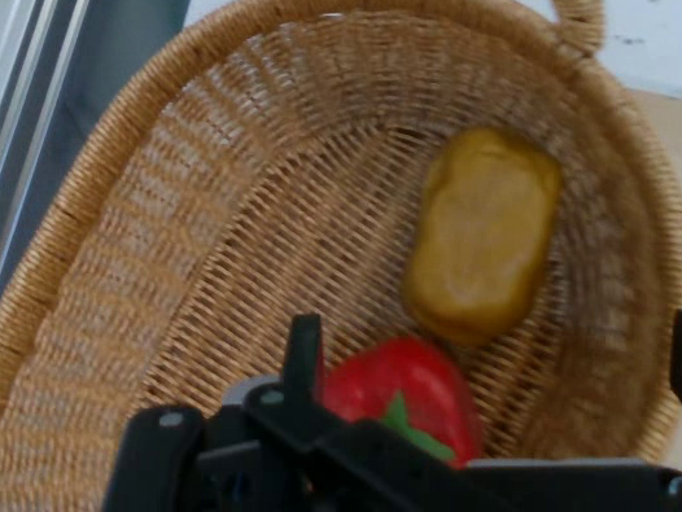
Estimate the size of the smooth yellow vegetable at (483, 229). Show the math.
Physical size ≈ 8.5 cm
Edge pixels: (457, 340), (506, 134)
Apparent size = sqrt((506 - 457)^2 + (340 - 134)^2) = 212 px
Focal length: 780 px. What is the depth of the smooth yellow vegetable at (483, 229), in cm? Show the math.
Depth = focal length * physical size / apparent size = 780 * 8.5 / 212 = 31.3 cm
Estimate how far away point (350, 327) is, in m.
0.366
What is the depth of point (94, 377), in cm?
37.7
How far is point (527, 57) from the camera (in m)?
0.312
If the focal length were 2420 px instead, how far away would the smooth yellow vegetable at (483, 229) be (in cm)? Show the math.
Depth = focal length * physical size / apparent size = 2420 * 8.5 / 212 = 97.0 cm
